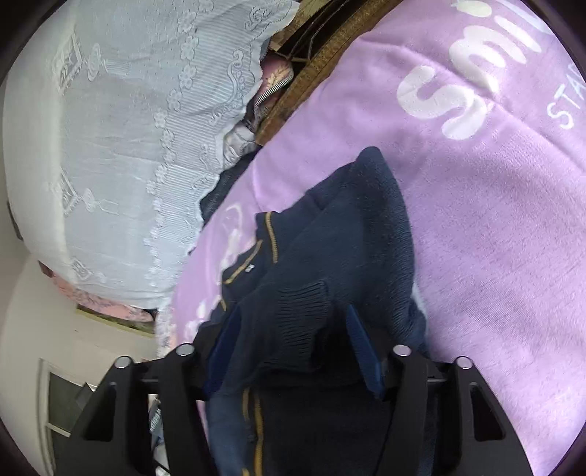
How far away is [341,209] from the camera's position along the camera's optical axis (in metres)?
0.159

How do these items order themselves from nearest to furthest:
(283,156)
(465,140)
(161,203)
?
(465,140), (283,156), (161,203)

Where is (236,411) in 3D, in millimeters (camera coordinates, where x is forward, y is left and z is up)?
(199, 65, -183)

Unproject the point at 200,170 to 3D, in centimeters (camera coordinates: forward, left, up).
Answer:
(51.1, 24.0, 19.8)

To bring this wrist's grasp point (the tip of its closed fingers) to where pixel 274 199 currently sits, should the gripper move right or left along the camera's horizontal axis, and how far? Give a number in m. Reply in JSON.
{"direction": "left", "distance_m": 0.024}

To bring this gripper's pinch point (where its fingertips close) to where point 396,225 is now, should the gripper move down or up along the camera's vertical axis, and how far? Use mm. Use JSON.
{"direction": "up", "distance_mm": 49}

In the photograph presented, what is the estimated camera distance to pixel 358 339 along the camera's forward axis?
9.0 centimetres

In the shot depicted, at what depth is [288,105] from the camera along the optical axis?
0.368 meters

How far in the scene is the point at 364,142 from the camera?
0.496 feet

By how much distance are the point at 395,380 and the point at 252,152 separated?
53.2cm

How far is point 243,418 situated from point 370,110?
311 mm

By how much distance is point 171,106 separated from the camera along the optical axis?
35.0 cm

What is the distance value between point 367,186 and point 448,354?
109 millimetres

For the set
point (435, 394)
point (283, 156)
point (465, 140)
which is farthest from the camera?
point (283, 156)

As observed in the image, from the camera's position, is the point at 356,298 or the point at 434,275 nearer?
the point at 434,275

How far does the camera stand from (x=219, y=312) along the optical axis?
330mm

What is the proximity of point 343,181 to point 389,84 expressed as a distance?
8.9cm

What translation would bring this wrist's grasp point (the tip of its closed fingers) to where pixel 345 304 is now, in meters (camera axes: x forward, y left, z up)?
(0.001, -0.029, 0.003)

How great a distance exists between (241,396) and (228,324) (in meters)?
0.162

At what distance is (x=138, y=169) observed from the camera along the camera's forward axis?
1.542 feet

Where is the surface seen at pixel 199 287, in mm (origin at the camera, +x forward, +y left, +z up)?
(470, 216, -87)

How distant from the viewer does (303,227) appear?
196 mm

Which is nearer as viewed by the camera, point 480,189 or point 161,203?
point 480,189

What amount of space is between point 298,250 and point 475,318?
14.3cm

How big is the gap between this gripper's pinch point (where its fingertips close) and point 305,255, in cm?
6.0

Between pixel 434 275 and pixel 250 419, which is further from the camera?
pixel 250 419

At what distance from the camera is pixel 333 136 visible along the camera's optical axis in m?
0.179
